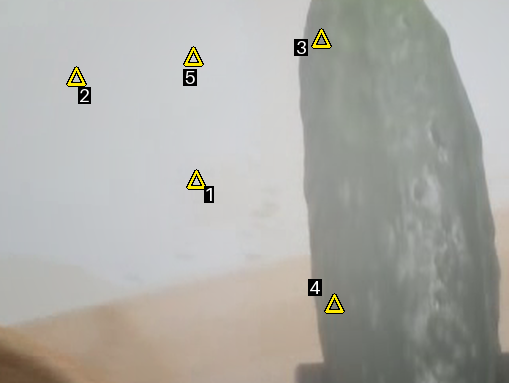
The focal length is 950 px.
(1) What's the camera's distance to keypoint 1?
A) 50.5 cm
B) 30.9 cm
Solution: A
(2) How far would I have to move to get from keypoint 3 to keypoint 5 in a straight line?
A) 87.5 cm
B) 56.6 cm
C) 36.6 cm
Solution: C
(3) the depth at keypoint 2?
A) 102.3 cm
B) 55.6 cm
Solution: B
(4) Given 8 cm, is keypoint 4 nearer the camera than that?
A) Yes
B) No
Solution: B
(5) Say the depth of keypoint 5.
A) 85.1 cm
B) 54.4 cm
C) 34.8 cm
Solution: B
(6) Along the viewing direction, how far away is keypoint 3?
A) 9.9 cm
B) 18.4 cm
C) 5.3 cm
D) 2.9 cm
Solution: B
